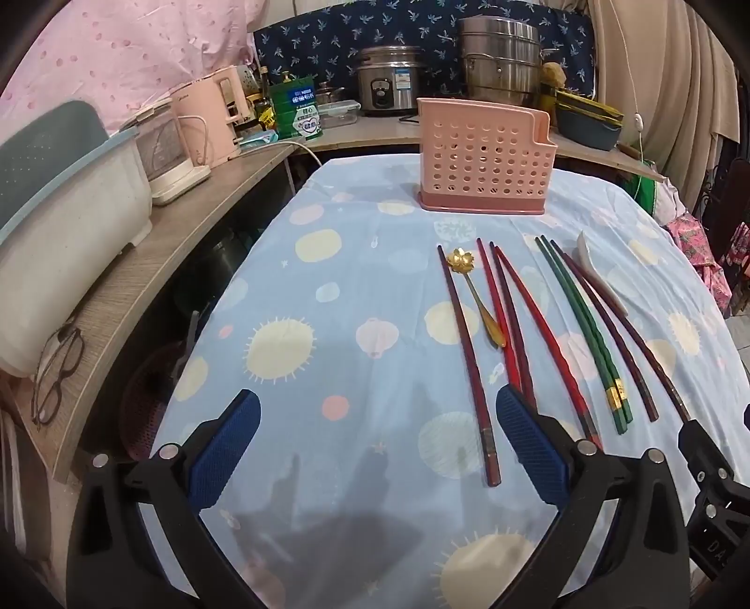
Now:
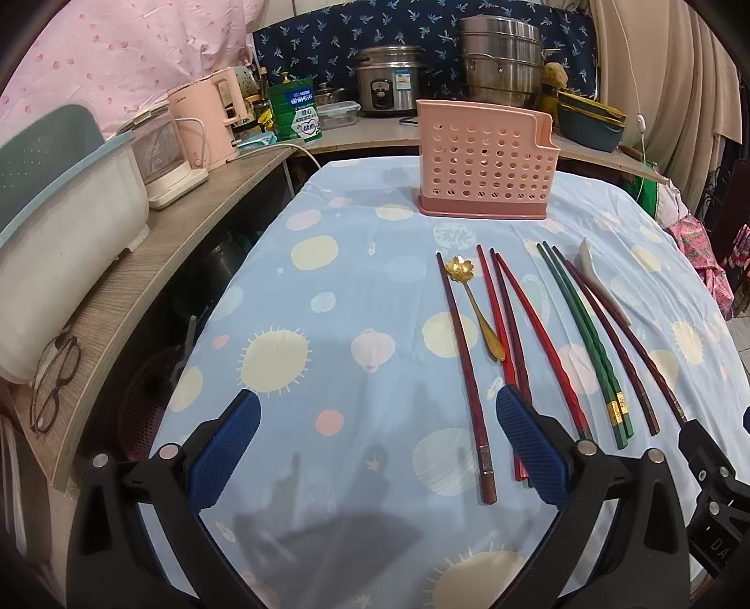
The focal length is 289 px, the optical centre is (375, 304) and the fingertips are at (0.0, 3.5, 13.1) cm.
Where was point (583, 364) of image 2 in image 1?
[582, 352]
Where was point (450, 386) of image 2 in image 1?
[453, 371]
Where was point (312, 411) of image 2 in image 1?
[318, 396]
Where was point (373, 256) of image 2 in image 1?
[375, 248]
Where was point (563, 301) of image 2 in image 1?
[562, 292]
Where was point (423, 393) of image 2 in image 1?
[427, 379]
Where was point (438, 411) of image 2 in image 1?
[441, 395]
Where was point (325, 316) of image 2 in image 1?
[330, 306]
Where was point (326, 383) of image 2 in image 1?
[331, 369]
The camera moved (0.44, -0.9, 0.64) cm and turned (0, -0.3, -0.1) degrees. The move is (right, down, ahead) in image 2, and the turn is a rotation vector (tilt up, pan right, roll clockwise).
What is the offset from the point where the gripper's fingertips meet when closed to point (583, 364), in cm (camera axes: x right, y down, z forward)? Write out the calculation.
In image 1: (582, 352)
Lens distortion: too large to triangulate
Depth ≈ 18.8 cm
Right of the camera ≈ 17.0 cm
Down from the camera ≈ 5.0 cm
Offset = (right, down, depth) - fingertips = (17.0, 5.0, 18.8) - (0.0, 3.5, 13.1) = (17.0, 1.5, 5.7) cm
If I closed now, would that point be between the fingertips? no
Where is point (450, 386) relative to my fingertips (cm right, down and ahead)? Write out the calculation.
In image 1: (453, 371)
Lens distortion: too large to triangulate
Depth ≈ 19.5 cm
Right of the camera ≈ 5.3 cm
Down from the camera ≈ 5.9 cm
Offset = (right, down, depth) - fingertips = (5.3, 5.9, 19.5) - (0.0, 3.5, 13.1) = (5.3, 2.4, 6.4) cm
If I closed now, would that point be between the fingertips? no
